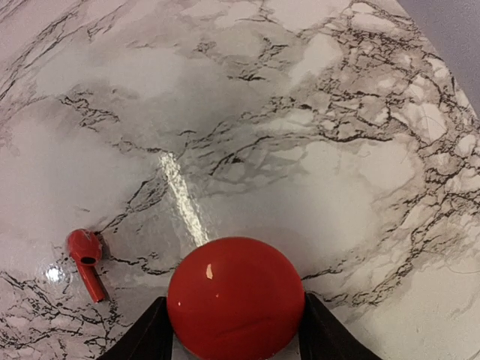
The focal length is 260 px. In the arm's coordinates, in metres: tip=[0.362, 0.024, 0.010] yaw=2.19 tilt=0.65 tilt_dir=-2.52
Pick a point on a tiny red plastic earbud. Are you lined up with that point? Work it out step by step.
Tiny red plastic earbud: at (84, 245)
Spot straight below the gripper: (236, 309)
Gap right in the image ≈ -0.059 m
Gap up in the image ≈ 0.024 m
Image right, in the arm's axes = (cos(yaw), sin(yaw)) = (cos(2.19), sin(2.19)) = (-0.580, 0.814)
Image up, in the arm's axes = (-sin(yaw), cos(yaw)) = (-0.814, -0.580)
Move = gap right × image right + gap up × image up = -0.059 × (-0.580, 0.814) + 0.024 × (-0.814, -0.580) = (0.015, -0.062) m
Target = tip + move = (0.362, 0.024) + (0.015, -0.062) = (0.377, -0.038) m
Distance to move = √(0.015² + (-0.062)²) = 0.064 m
Lined up (within 0.02 m)? 0.064 ≥ 0.02, so no
